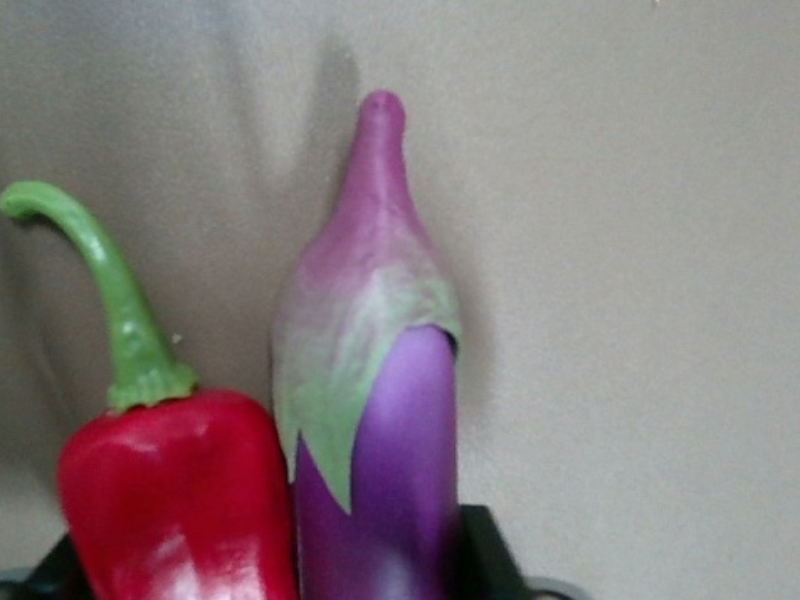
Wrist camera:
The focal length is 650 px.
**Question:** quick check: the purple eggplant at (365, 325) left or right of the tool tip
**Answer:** Right.

